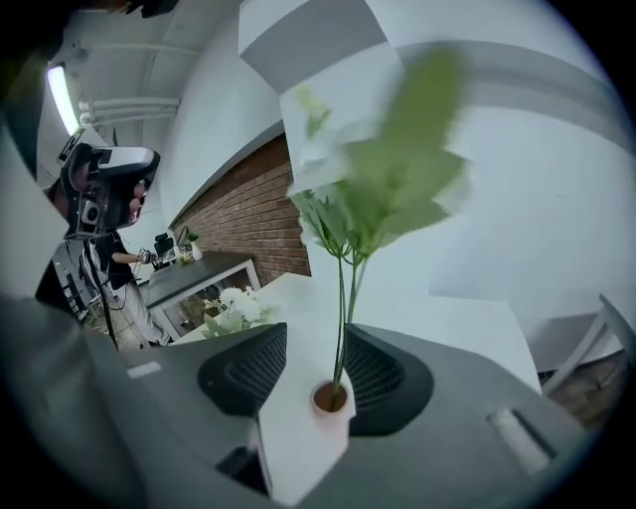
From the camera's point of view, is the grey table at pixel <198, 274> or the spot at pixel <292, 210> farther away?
The grey table at pixel <198, 274> sits farther back.
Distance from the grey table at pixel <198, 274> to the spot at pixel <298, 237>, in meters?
Looks like 0.781 m.
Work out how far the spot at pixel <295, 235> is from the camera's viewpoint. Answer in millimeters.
The spot at pixel <295, 235> sits about 790 mm away.
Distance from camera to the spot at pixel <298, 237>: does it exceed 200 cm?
no
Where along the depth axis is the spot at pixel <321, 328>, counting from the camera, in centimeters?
35.0 cm, roughly.
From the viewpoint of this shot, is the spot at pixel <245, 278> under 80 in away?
yes
